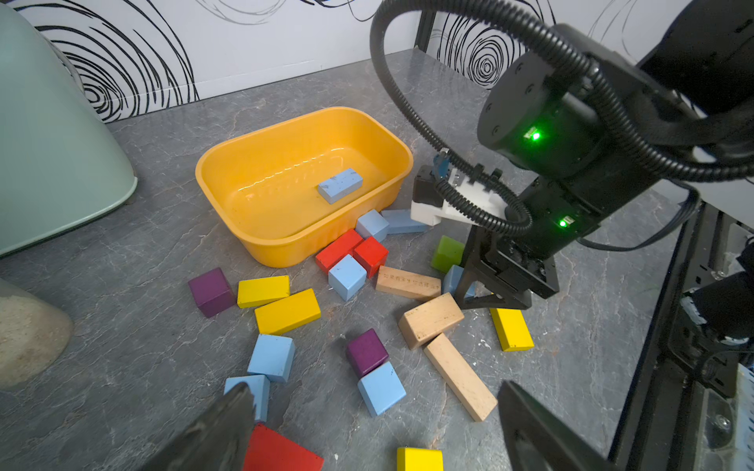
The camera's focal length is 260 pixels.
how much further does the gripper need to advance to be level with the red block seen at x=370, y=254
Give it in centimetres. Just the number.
19.9
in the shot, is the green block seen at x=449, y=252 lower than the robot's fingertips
no
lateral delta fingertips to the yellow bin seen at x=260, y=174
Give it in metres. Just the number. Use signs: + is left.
+0.159
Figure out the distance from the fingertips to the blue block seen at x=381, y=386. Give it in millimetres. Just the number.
148
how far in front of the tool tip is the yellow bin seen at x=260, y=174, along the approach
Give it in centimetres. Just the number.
30.3
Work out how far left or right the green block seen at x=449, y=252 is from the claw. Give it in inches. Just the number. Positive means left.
-3.5
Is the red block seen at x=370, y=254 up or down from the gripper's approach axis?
down
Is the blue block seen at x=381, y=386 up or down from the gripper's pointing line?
down
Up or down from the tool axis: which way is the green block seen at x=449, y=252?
down
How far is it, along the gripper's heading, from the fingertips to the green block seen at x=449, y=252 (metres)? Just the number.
0.215
